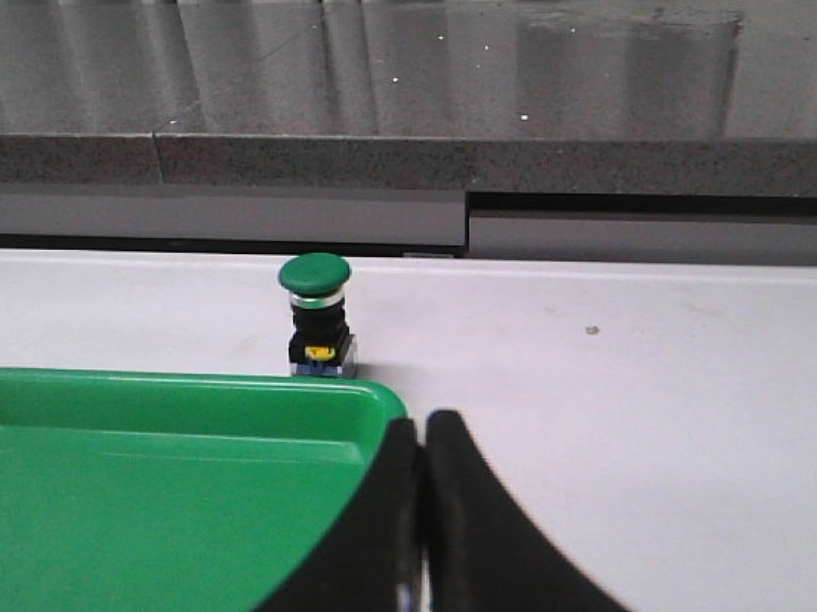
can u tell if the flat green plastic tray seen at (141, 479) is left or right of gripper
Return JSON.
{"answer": "left"}
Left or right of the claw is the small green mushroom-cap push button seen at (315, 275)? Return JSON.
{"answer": "left"}
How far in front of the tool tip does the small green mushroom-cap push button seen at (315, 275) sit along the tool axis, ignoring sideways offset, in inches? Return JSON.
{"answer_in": 10.1}
